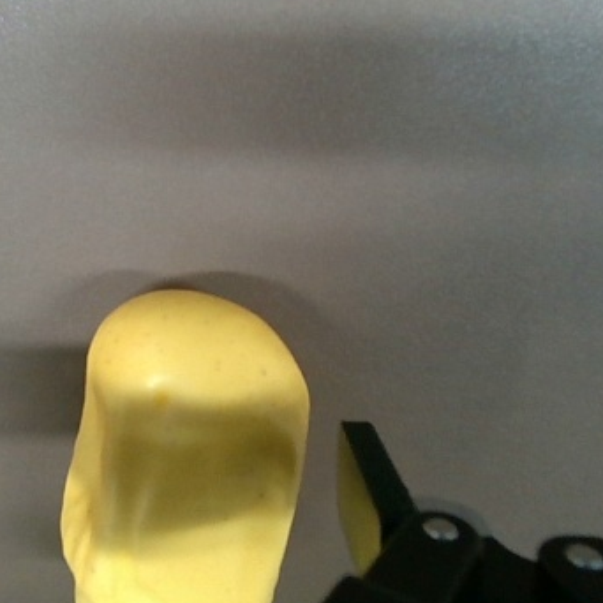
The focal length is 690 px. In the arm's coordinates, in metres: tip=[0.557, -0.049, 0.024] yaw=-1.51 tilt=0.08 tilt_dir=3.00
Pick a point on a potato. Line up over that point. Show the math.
Potato: pixel (189, 455)
Where the gripper would land: (158, 472)
Gap right in the image ≈ 0.009 m
Gap up in the image ≈ 0.016 m
Image right, in the arm's axes = (cos(yaw), sin(yaw)) = (cos(-1.51), sin(-1.51)) = (0.061, -0.998)
Image up, in the arm's axes = (-sin(yaw), cos(yaw)) = (0.998, 0.061)
Move = gap right · image right + gap up · image up = 0.009 · (0.061, -0.998) + 0.016 · (0.998, 0.061) = (0.017, -0.008) m
New position = tip + move = (0.557, -0.049) + (0.017, -0.008) = (0.574, -0.057) m
Distance to move = √(0.017² + (-0.008)²) = 0.019 m
Lined up to begin with (within 0.02 m)? 0.019 < 0.02, so yes
